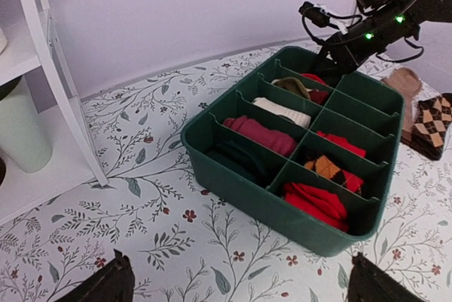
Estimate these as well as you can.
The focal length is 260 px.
required lateral move for the green box seen at (362, 112) = right
the green box seen at (362, 112) offset from fingertips along pointing direction (mm) = 295
